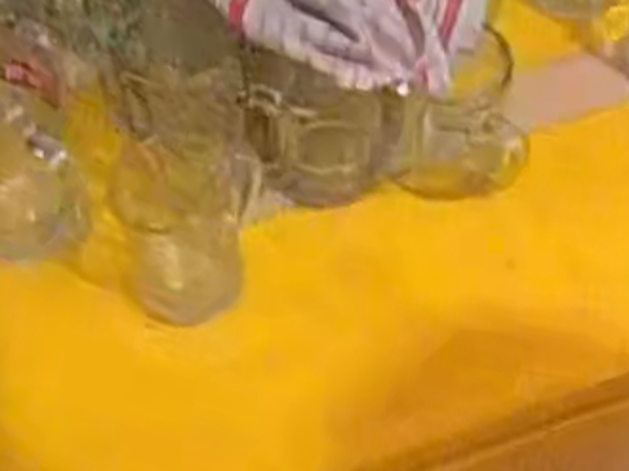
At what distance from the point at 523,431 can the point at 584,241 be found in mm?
178

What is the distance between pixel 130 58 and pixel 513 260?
33.8 cm

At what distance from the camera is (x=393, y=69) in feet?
2.221

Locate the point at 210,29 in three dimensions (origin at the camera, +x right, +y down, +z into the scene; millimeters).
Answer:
(-68, -134, 817)

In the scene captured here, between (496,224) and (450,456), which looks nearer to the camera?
(496,224)

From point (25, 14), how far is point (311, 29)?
21.7cm

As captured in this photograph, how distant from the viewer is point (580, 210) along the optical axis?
0.929 meters

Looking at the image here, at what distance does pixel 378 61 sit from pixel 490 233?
11.91 inches

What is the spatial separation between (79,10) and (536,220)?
370 mm

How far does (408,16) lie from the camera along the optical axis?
0.691m

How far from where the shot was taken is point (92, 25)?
0.796 metres

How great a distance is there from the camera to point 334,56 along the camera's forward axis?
2.180 ft

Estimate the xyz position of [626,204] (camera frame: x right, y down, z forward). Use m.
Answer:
(0.236, -0.023, 0.942)

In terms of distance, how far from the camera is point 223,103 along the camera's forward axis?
0.858 m

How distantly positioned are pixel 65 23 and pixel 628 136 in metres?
0.391

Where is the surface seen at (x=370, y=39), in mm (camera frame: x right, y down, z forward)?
(30, -105, 668)

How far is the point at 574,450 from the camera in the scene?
105.2 cm

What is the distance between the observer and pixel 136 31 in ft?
2.643

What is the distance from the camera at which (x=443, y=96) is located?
74.0cm
